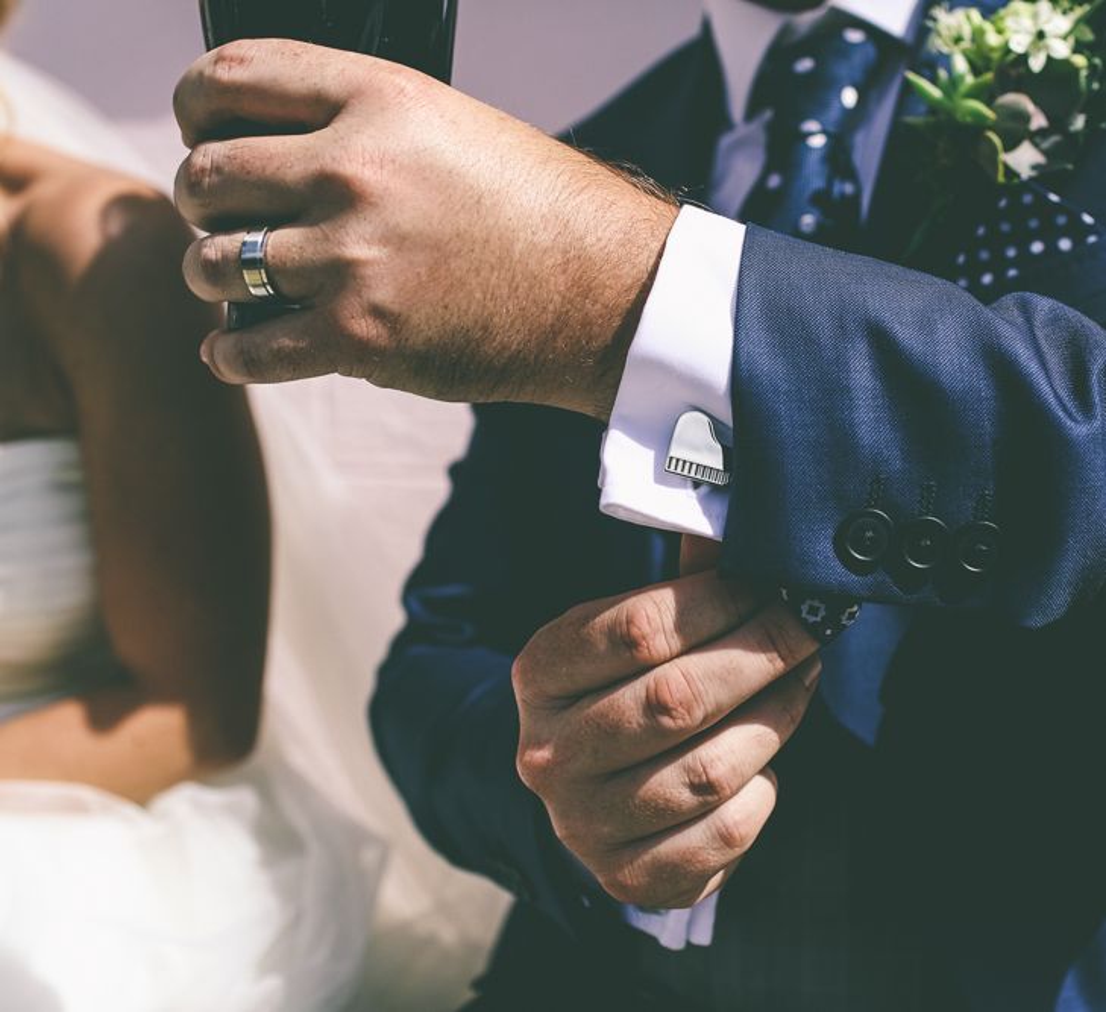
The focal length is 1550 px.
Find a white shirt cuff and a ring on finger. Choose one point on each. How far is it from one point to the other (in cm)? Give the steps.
White shirt cuff: at (675, 380), depth ≈ 47.2 cm
Ring on finger: at (257, 266), depth ≈ 44.2 cm
Gap in the image plane ≈ 12.5 cm
Depth gap = 47.2 - 44.2 = 3.0 cm
Straight-line distance = sqrt(gap in the image plane^2 + depth gap^2) = sqrt(12.5^2 + 3.0^2) = 12.9 cm
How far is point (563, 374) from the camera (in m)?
0.47
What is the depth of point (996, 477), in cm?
47.6
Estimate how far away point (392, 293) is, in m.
0.44
